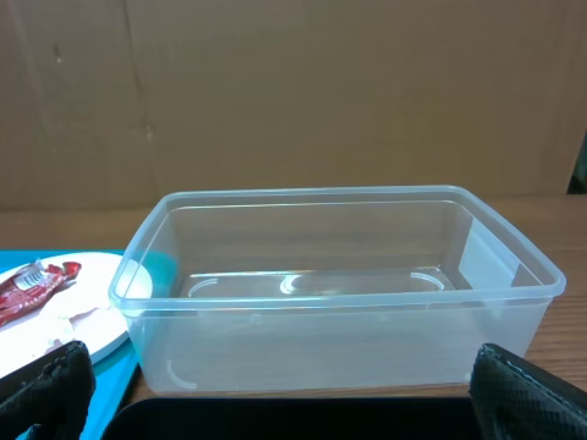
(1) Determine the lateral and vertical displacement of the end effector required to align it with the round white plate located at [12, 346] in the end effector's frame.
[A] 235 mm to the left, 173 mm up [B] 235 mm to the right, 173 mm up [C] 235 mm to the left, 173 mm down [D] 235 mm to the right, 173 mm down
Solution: [C]
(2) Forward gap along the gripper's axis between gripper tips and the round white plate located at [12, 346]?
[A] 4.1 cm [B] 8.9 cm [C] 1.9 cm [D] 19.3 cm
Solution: [D]
